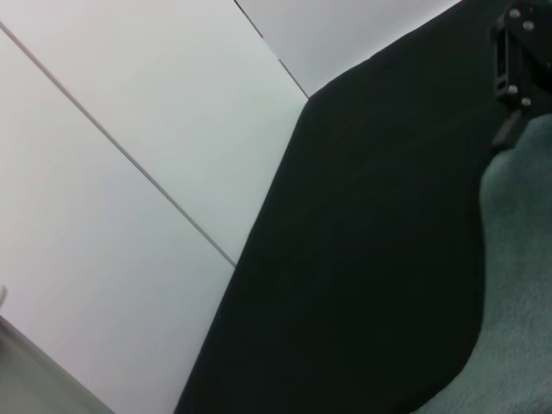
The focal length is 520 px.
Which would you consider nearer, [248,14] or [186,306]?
[186,306]

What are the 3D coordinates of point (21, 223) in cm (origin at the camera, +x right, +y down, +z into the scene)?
(-18.9, 1.1, 40.1)

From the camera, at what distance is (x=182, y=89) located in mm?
608

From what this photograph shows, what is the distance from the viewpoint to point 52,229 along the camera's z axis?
16.48 inches

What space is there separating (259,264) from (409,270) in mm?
194

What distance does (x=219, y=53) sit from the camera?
697 mm

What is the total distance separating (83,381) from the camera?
0.390 m

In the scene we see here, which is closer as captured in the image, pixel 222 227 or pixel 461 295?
pixel 461 295

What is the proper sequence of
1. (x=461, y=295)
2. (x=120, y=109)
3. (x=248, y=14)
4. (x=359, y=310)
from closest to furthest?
1. (x=461, y=295)
2. (x=359, y=310)
3. (x=120, y=109)
4. (x=248, y=14)

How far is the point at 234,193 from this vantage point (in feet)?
1.986

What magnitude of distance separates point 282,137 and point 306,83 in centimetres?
14.7

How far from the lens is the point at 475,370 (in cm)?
25.6

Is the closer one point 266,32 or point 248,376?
point 248,376

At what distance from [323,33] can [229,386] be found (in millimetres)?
567

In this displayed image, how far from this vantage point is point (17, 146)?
424mm

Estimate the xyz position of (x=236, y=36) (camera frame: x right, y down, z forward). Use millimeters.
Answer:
(-48, -246, 749)

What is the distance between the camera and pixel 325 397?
31.6cm

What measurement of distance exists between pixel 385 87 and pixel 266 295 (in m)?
0.330

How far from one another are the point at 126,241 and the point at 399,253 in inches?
9.39

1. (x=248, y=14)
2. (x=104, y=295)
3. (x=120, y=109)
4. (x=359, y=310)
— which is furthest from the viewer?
(x=248, y=14)

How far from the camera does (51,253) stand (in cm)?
41.1

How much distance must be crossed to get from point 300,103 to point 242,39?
5.25 inches

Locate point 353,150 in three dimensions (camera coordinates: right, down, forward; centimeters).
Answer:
(9.0, -6.4, 56.9)
